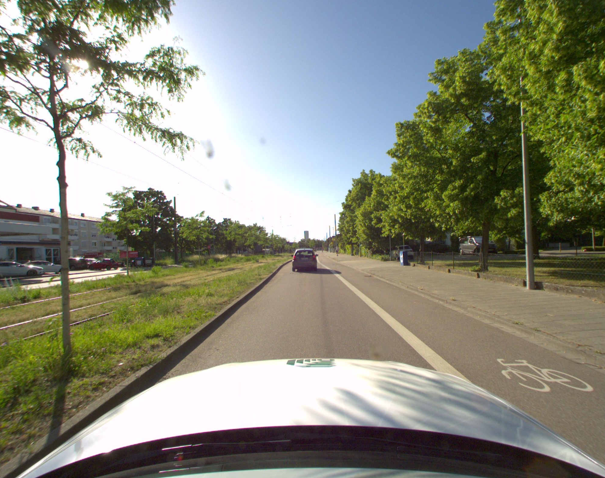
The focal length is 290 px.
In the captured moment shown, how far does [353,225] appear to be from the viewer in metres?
36.0

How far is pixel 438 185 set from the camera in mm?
13287

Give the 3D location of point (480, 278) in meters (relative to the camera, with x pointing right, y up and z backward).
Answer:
(6.70, -1.49, -10.87)

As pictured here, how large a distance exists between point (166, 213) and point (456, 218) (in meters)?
45.0

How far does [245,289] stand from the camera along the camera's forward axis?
1021 cm

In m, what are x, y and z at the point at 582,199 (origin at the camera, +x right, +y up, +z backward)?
(7.01, 0.97, -7.27)

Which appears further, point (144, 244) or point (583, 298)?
point (144, 244)

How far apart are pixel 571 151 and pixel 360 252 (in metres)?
35.7

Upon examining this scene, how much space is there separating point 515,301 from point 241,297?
274 inches

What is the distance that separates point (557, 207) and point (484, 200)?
142 inches

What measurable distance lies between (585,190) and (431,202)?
4.70 m

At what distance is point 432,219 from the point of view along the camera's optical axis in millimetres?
14307

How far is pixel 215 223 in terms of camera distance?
75.6 metres

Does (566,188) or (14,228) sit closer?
(566,188)

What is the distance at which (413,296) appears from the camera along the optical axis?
8.86 meters

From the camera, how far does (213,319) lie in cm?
592

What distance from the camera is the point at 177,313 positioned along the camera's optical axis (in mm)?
6580

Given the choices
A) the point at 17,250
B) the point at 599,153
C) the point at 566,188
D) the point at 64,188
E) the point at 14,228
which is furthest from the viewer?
the point at 17,250

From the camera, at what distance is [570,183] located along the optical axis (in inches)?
250

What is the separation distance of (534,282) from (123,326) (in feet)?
33.9

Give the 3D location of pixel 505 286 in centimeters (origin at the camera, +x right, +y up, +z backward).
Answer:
(628, -145, -892)

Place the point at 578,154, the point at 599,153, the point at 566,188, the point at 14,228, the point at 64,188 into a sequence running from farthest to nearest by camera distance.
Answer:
1. the point at 14,228
2. the point at 566,188
3. the point at 578,154
4. the point at 599,153
5. the point at 64,188

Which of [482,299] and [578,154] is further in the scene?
[482,299]
